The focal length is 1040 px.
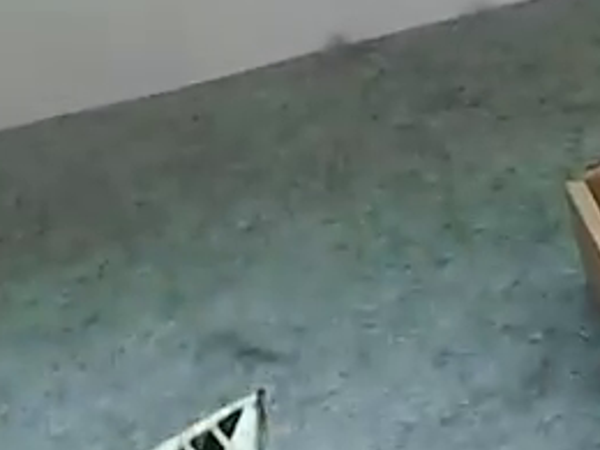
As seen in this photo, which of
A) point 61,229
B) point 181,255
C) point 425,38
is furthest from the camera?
point 425,38

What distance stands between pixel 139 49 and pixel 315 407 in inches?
9.20

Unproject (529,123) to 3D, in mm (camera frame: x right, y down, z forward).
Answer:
(88, -39, 404)

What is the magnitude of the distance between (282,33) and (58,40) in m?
0.10

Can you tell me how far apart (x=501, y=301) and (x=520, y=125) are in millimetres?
94

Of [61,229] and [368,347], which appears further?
[61,229]

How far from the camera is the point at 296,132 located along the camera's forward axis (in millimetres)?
445

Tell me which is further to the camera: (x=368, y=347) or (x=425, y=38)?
(x=425, y=38)

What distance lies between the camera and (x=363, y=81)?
1.509ft

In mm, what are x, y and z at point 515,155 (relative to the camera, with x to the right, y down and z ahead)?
(81, -26, 392)

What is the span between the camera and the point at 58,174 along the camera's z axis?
1.548 ft

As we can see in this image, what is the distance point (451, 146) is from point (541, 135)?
0.112 ft

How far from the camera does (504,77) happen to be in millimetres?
433

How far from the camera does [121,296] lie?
39.4 centimetres

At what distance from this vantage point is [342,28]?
0.48 m

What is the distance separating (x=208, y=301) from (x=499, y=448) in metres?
0.13

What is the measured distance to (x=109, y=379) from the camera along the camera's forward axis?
1.183ft

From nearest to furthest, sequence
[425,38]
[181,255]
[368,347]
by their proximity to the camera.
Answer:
[368,347], [181,255], [425,38]

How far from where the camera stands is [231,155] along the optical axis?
444mm

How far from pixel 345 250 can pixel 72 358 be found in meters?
0.11

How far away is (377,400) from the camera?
320mm

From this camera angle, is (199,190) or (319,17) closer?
(199,190)

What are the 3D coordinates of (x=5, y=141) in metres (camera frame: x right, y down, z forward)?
(-0.143, -0.040, 0.508)
